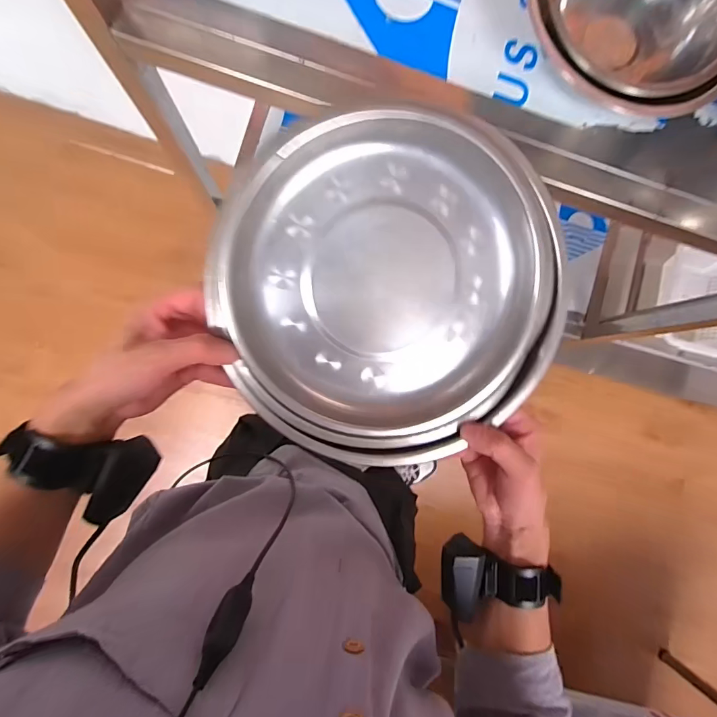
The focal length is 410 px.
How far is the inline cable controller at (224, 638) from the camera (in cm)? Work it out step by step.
Opposite edges: (250, 571), (197, 690)
Physical size ≈ 6.4 cm
Size in pixels = √((250 − 197)² + (690 − 571)²) = 130 px
Distance = focal length × physical size / size in pixels = 410 × 6.4 / 130 = 20.2 cm
